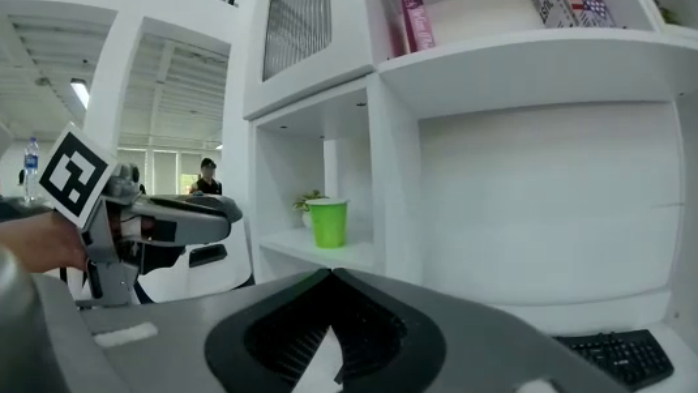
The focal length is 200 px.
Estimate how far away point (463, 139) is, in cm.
38.4
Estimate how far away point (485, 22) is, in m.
0.315
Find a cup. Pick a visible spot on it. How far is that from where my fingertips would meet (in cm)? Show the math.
Where the fingertips would meet: at (325, 269), depth ≈ 10.7 cm
Cup: at (328, 222), depth ≈ 30.5 cm
Ahead = object depth − fingertip depth = 30.5 − 10.7 = 19.8 cm
Right of the fingertips ≈ -0.9 cm
Down from the fingertips ≈ 2.0 cm
Distance = √(ahead² + right² + down²) = √(19.8² + (-0.9)² + 2.0²) = 19.9 cm
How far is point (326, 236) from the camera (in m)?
0.307
